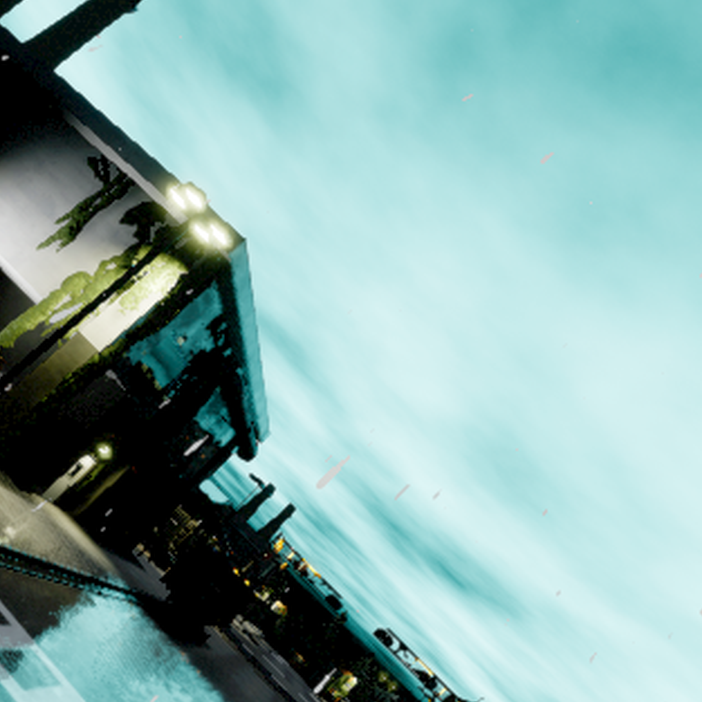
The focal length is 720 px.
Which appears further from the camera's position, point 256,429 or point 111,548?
point 256,429

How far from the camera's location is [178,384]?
96.1 feet

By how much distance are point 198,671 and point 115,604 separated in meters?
5.69

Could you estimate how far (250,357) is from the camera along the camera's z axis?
101 ft

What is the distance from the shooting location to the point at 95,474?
28.6 meters

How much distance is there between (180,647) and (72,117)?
20.5 meters

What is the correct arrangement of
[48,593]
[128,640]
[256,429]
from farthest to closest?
[256,429]
[128,640]
[48,593]

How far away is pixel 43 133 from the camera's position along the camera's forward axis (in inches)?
990

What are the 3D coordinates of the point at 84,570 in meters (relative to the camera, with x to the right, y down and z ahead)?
(-8.33, 6.83, 20.96)

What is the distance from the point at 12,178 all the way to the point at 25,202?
115 centimetres

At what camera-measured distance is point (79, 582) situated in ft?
66.3

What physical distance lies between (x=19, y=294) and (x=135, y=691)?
1715 centimetres

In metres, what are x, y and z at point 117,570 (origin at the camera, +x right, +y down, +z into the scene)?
(-9.72, 9.11, 28.08)

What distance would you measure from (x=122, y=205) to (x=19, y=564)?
1303cm

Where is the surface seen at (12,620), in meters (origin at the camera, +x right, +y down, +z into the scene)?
(-6.20, 4.91, 12.14)

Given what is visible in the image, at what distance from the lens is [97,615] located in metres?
18.9

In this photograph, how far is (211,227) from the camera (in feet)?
69.9

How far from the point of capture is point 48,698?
10475 millimetres

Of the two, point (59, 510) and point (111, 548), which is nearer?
point (59, 510)

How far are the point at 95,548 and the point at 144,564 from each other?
1462cm

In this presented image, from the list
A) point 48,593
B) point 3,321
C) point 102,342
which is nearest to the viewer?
point 48,593

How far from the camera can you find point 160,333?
2508 cm

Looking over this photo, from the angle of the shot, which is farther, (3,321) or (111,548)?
(111,548)
